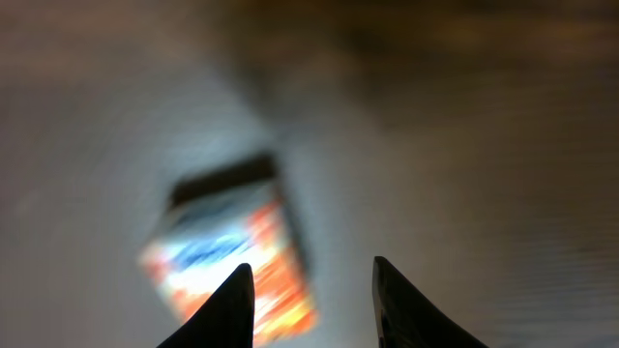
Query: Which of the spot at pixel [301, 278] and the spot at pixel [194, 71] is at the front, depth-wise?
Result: The spot at pixel [194, 71]
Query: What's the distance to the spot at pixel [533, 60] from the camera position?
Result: 130 mm
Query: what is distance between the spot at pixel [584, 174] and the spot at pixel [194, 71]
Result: 192 mm
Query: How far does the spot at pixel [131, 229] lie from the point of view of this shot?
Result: 146 mm
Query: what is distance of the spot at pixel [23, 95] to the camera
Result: 117 mm
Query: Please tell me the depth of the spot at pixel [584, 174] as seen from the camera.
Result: 158 mm
